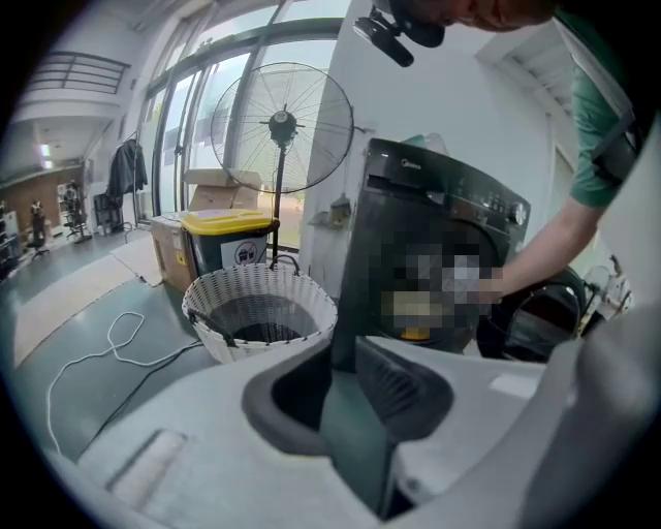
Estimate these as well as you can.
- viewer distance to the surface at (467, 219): 322mm.
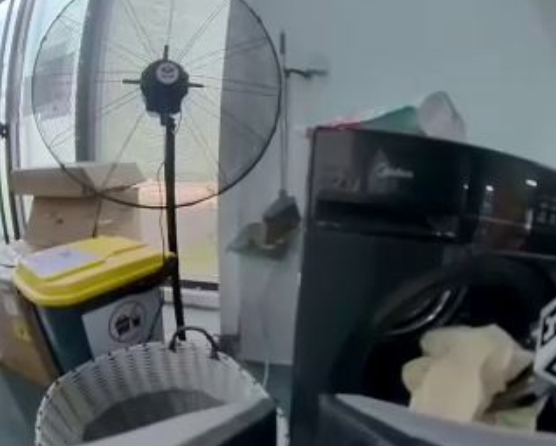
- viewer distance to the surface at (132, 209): 1196mm.
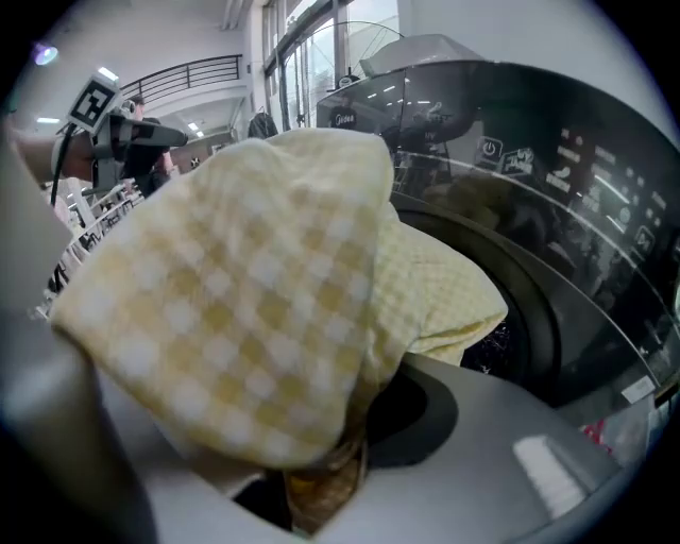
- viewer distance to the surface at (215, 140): 3817mm.
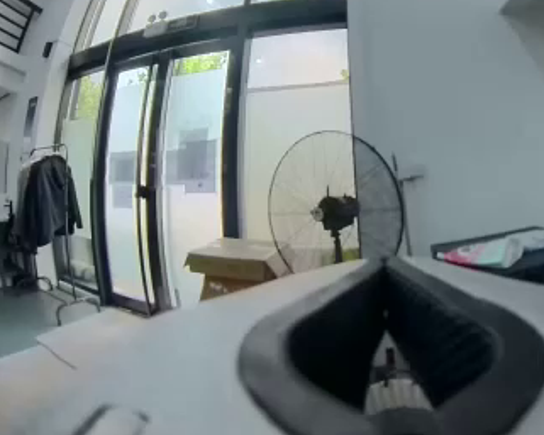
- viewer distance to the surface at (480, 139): 1107mm.
